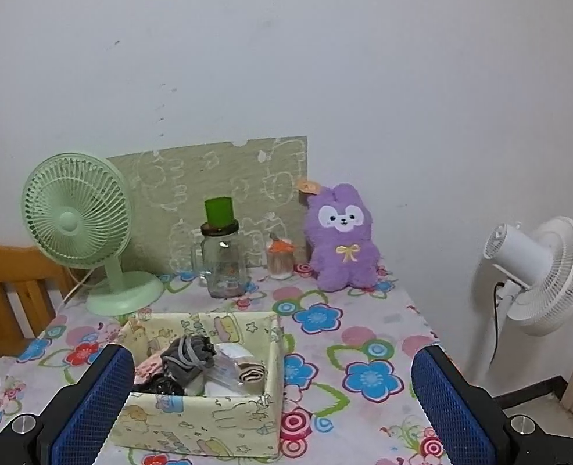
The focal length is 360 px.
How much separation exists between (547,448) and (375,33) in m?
0.79

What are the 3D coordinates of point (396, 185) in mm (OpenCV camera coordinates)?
(247, -107, 778)

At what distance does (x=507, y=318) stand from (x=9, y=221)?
4.190 ft

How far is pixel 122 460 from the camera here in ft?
1.02

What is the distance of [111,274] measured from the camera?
2.176 ft

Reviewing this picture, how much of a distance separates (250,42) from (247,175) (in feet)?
0.94

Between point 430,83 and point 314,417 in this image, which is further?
point 430,83

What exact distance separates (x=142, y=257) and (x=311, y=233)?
0.40m

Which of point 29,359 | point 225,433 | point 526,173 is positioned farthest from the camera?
point 526,173

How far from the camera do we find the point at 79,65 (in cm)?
63.6

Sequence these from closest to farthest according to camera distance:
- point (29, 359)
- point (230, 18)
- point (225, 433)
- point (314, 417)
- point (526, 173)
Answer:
1. point (225, 433)
2. point (314, 417)
3. point (29, 359)
4. point (230, 18)
5. point (526, 173)

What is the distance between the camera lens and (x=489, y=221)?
0.82 metres

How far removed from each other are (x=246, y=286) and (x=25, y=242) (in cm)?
60.7

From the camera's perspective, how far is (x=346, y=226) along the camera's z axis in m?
0.69

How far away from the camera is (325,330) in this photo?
0.55 meters

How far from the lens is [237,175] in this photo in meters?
0.75

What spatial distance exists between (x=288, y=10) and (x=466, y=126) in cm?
47.6

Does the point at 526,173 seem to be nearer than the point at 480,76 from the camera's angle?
No

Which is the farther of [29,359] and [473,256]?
[473,256]

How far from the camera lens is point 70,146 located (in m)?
0.69

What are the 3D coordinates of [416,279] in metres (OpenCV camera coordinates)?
(0.329, 0.116, 0.857)

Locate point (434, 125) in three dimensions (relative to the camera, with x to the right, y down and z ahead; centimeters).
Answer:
(33.6, -24.6, 73.8)

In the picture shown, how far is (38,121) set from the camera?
2.176ft
